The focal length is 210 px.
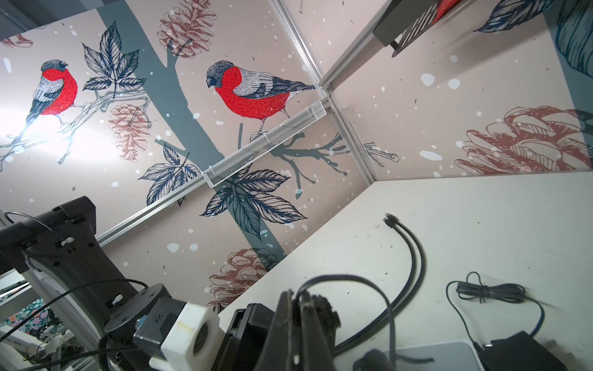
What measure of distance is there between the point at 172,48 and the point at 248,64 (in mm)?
246

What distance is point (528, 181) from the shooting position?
15.14 inches

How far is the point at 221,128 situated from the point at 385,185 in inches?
23.95

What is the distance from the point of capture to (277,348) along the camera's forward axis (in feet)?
0.207

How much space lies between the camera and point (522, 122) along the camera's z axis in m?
0.411

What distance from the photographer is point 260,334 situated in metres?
0.217

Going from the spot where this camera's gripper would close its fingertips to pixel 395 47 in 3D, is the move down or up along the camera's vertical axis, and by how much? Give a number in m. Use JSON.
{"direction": "up", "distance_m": 0.301}

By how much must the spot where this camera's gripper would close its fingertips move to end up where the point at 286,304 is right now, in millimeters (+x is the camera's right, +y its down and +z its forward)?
(-2, -6, -13)

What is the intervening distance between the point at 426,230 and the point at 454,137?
263 mm

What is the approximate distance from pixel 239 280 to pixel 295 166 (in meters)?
0.432

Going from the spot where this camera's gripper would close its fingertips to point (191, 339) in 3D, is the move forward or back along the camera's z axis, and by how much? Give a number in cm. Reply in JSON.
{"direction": "forward", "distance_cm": 4.7}

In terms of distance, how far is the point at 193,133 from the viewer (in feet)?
2.292

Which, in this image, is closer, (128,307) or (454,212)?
(128,307)

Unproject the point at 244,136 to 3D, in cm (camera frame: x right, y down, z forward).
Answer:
(-18.3, -15.3, 74.9)

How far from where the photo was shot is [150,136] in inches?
26.01

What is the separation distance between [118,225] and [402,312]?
0.739 m

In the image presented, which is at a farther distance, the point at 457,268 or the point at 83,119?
the point at 83,119

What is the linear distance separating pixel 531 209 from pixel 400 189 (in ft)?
1.050

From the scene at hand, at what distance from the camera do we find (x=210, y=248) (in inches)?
27.75

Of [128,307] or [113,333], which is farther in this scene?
[128,307]

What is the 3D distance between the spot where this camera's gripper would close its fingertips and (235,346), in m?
0.151

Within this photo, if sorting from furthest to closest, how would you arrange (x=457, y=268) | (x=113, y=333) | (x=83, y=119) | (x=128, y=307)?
1. (x=83, y=119)
2. (x=457, y=268)
3. (x=128, y=307)
4. (x=113, y=333)

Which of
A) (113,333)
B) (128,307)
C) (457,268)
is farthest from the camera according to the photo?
(457,268)

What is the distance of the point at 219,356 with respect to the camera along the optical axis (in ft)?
0.649

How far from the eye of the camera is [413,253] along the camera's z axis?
0.396 metres

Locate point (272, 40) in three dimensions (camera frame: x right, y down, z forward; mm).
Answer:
(-85, -501, 788)

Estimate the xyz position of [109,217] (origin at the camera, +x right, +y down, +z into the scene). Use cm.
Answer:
(-55.7, 9.8, 62.3)
